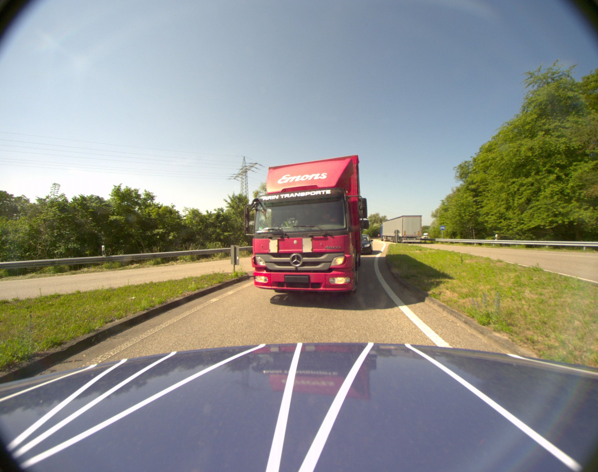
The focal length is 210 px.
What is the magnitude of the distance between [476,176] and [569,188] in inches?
590

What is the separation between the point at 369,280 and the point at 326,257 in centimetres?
397

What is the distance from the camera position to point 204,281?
24.2 ft

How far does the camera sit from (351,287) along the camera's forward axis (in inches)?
161

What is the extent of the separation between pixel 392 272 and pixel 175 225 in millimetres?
19000

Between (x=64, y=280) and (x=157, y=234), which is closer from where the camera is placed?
(x=64, y=280)

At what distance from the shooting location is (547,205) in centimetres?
2309

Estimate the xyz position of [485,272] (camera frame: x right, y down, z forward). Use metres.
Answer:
(6.50, 1.18, 7.37)

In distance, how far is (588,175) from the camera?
16919 millimetres

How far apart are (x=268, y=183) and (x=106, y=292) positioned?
19.3ft

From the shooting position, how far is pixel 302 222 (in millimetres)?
5667

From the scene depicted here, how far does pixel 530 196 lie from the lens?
22251 mm

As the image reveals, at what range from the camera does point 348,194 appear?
5.16 metres

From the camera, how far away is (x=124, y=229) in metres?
17.3

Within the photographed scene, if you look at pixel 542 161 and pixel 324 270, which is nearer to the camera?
pixel 324 270

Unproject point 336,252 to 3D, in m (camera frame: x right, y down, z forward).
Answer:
(0.70, 0.28, 4.06)

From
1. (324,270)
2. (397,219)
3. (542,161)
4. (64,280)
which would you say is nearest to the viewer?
(324,270)

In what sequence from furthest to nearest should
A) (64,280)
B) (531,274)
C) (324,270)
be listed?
(64,280), (531,274), (324,270)

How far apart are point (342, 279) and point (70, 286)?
10.6 metres

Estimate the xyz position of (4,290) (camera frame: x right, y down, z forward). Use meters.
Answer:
(-10.96, 1.94, 7.79)

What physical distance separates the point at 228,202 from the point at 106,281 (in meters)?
21.1

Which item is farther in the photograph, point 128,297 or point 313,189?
point 128,297

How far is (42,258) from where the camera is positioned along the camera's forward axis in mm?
15058
